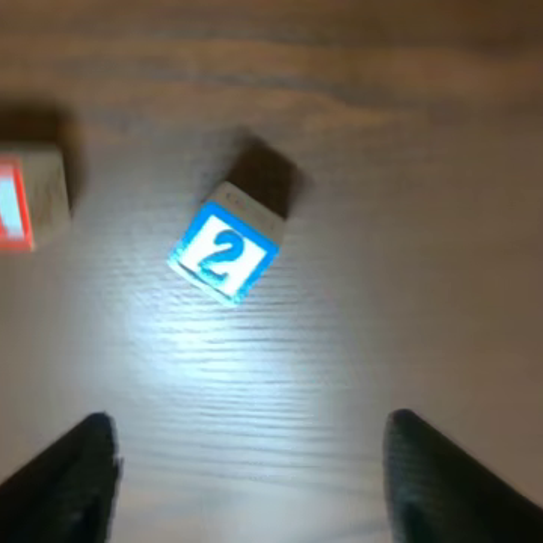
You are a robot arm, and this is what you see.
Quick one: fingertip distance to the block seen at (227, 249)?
81 millimetres
